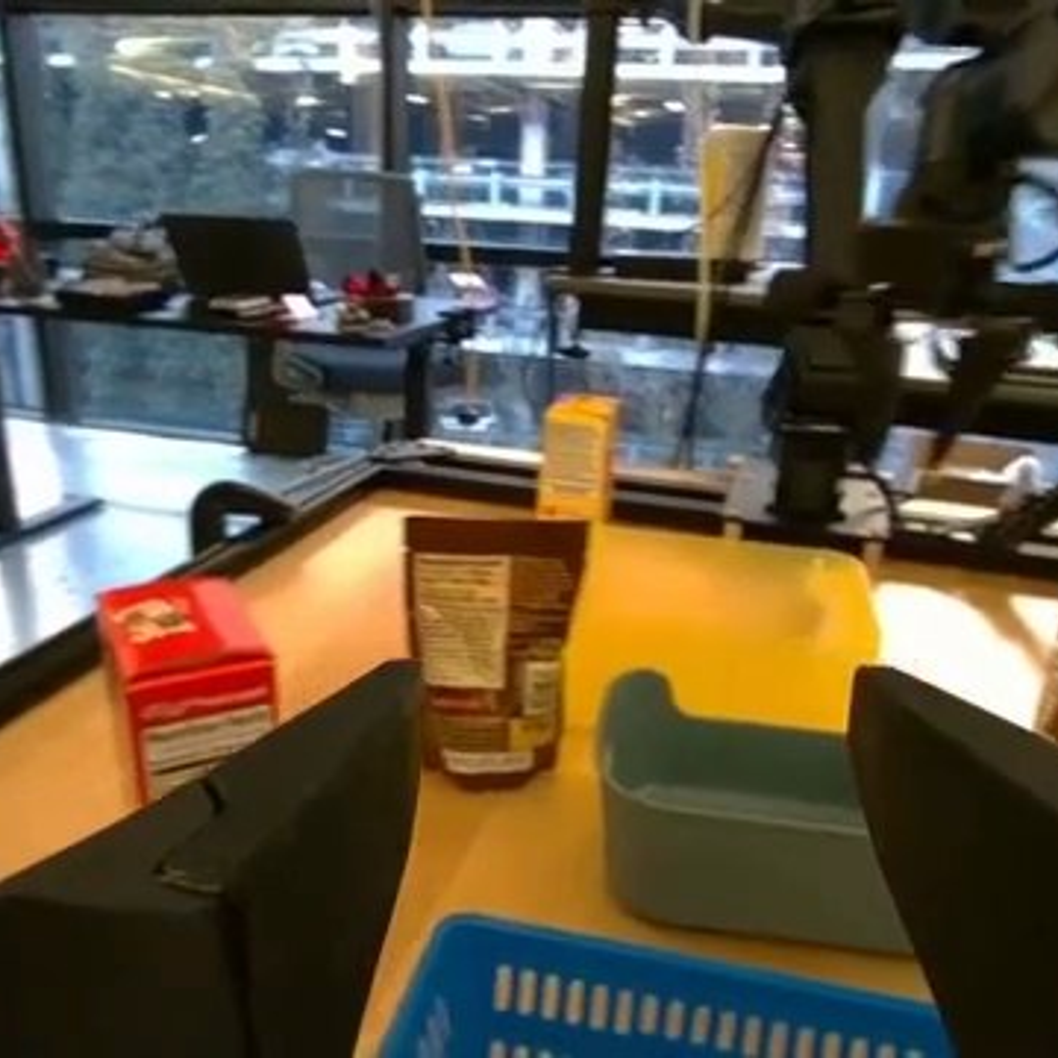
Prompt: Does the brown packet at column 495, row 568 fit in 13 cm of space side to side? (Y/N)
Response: Y

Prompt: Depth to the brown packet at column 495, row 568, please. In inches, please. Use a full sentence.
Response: The z-distance from the camera to the brown packet at column 495, row 568 is 15.8 in.

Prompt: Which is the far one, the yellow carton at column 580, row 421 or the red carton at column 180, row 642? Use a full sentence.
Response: For the yellow carton at column 580, row 421 versus the red carton at column 180, row 642, the deeper object is the yellow carton.

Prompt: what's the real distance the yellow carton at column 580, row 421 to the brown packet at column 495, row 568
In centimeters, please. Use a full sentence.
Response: The yellow carton at column 580, row 421 and the brown packet at column 495, row 568 are 21.9 cm apart.

